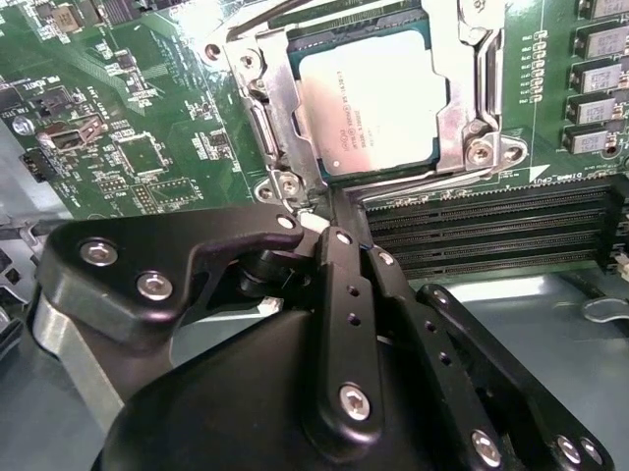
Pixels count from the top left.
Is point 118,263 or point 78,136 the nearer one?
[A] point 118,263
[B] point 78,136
[A]
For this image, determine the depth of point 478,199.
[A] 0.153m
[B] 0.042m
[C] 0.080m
[A]
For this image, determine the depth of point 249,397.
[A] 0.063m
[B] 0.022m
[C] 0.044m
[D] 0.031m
[A]
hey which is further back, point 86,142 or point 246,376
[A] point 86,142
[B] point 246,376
[A]
